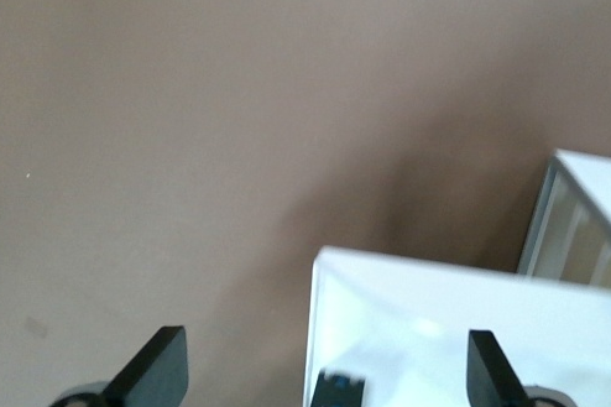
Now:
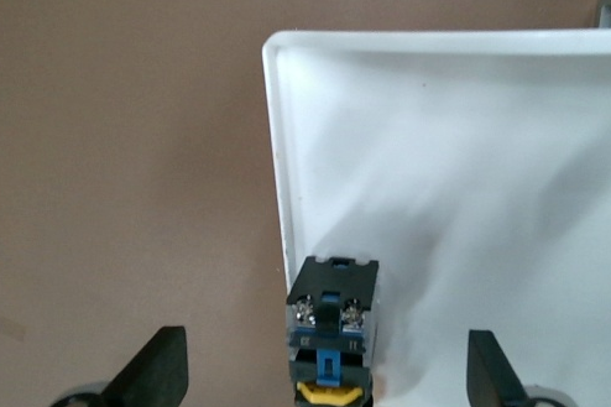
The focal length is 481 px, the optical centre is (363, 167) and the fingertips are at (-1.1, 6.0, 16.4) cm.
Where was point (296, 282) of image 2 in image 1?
[314, 395]
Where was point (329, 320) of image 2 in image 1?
out of view
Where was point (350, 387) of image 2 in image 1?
out of view
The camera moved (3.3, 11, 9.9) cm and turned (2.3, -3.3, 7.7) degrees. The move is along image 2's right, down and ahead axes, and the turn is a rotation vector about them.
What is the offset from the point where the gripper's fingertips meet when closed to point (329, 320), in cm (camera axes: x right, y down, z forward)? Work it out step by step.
Same point in image 1: out of view, so can't triangulate
Depth by eye ~ 17.4 cm
Right of the camera = (x - centre x) * depth / focal length = (329 - 363) * 17.4 / 481 = -1.2 cm
Down from the camera = (y - centre y) * depth / focal length = (320 - 167) * 17.4 / 481 = 5.5 cm
From the fingertips = (right, down, depth) - fingertips = (-1.2, 5.5, 17.4) - (-1.1, 6.0, 16.4) = (-0.1, -0.5, 1.0) cm
Between the fingers? maybe
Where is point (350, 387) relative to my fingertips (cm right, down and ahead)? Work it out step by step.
Same point in image 1: out of view, so can't triangulate
Depth by eye ~ 18.5 cm
Right of the camera = (x - centre x) * depth / focal length = (350 - 363) * 18.5 / 481 = -0.5 cm
Down from the camera = (y - centre y) * depth / focal length = (387 - 167) * 18.5 / 481 = 8.5 cm
From the fingertips = (right, down, depth) - fingertips = (-0.5, 8.5, 18.5) - (-1.1, 6.0, 16.4) = (0.6, 2.5, 2.1) cm
Between the fingers? no
